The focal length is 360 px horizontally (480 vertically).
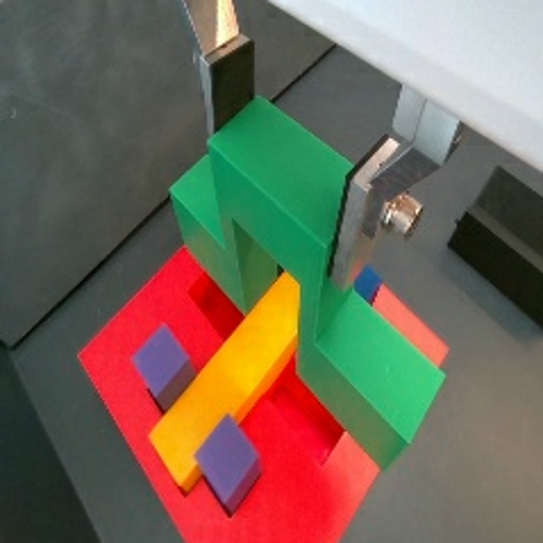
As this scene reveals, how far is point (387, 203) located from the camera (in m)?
0.108

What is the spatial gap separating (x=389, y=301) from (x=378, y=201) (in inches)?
9.13

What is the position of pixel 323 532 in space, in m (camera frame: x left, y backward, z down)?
(-0.037, -0.253, 0.140)

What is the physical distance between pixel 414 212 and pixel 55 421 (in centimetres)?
36.1

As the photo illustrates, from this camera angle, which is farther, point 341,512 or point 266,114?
point 341,512

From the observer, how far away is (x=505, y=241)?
356 millimetres

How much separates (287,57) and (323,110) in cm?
7.7

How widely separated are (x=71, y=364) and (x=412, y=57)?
15.23 inches

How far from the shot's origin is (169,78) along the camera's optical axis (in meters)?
0.420

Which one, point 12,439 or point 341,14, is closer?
point 341,14

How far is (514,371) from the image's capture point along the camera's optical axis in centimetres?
35.4

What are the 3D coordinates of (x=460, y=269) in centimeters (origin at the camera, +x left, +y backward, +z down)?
(-21.0, -40.1, -0.2)

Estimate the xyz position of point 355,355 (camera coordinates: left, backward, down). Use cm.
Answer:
(-4.0, -17.1, 3.0)

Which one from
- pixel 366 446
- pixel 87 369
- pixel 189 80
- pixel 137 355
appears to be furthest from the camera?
pixel 189 80

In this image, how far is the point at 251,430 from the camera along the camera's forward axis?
0.922 feet

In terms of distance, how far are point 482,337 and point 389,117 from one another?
252 mm

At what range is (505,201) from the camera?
0.410 meters

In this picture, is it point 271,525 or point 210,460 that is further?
point 271,525

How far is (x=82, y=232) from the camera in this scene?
38.5 cm

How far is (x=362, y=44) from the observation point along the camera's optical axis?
0.070m

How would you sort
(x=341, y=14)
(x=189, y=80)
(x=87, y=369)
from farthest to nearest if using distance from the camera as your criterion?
(x=189, y=80) > (x=87, y=369) > (x=341, y=14)

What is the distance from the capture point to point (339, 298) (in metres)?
0.171

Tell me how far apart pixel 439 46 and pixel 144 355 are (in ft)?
0.764
